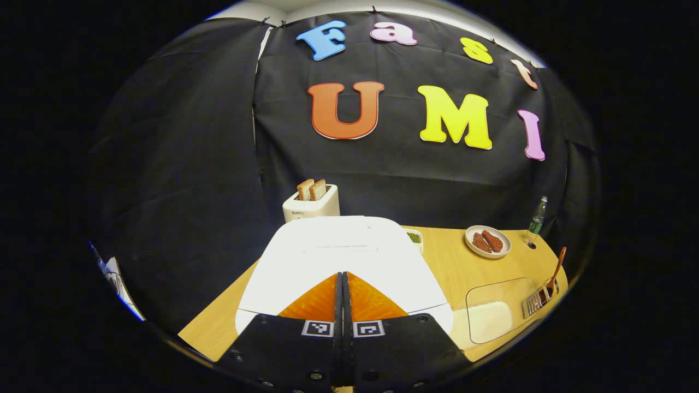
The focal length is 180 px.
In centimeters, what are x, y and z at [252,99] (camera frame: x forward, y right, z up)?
(56.5, -43.2, 51.7)

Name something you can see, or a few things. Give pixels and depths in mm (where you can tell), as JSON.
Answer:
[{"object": "rice cooker", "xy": [343, 256]}, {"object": "wooden table", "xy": [452, 261], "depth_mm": 410}, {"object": "clear container", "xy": [493, 310]}]

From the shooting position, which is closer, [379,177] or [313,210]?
[313,210]

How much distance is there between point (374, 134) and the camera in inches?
24.28

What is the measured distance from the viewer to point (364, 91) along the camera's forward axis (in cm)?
56.2

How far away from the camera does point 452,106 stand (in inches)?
20.54

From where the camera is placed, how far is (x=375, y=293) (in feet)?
0.358

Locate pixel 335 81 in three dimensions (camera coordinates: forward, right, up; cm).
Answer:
(55.4, -5.4, 55.6)

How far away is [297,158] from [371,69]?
53.9 centimetres

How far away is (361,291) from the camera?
0.114 m

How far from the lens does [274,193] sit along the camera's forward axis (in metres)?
0.747

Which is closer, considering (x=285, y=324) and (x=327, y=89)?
(x=285, y=324)

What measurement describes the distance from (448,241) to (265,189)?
79.3 cm

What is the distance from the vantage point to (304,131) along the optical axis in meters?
0.637

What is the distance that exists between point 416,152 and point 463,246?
1.416 ft

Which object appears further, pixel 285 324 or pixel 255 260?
pixel 255 260

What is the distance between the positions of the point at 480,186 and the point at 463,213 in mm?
157

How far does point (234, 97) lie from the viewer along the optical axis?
0.485 meters
